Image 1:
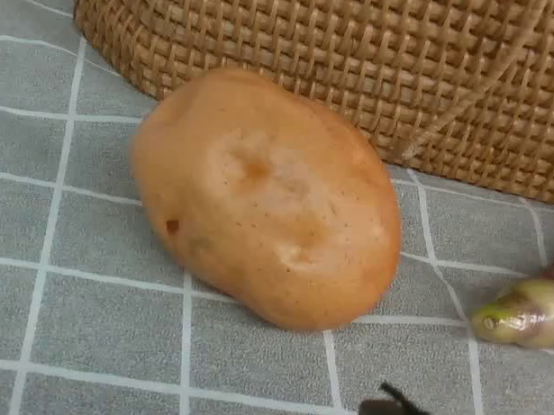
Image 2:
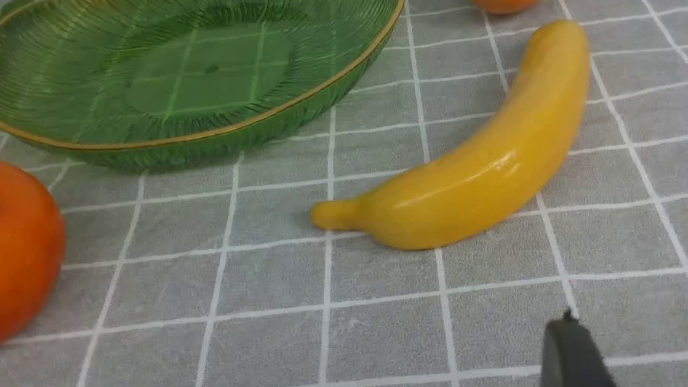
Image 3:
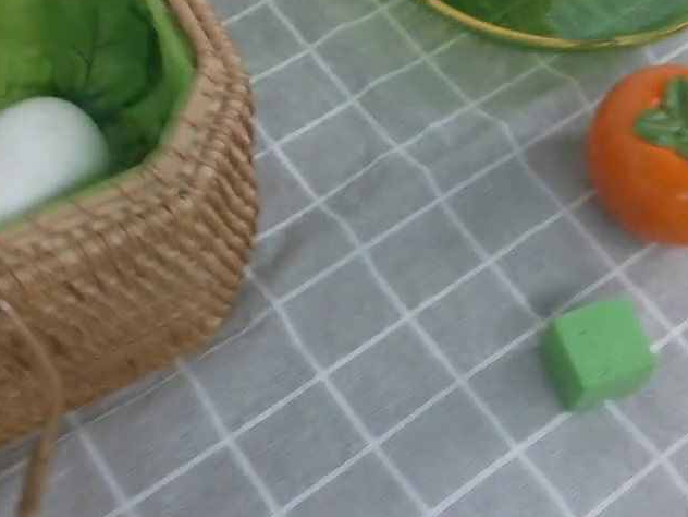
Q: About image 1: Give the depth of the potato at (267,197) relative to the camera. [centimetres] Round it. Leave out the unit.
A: 24
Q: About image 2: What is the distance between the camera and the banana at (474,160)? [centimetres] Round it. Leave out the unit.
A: 28
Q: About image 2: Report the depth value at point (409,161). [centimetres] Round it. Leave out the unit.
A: 34
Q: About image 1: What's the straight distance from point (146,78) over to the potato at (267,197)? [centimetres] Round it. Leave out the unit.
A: 11
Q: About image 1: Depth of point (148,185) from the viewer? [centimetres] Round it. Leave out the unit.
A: 26
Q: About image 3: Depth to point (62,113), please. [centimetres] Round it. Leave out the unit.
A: 41
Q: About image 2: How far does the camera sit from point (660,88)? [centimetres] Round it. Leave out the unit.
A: 35
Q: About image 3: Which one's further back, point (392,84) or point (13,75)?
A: point (392,84)
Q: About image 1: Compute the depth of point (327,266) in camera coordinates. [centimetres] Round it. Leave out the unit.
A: 24
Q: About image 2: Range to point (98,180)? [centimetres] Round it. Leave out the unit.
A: 37
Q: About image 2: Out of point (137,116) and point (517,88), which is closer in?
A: point (517,88)
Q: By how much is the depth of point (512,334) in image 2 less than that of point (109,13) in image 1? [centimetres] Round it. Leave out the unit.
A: 8
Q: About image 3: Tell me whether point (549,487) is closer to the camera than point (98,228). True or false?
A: false
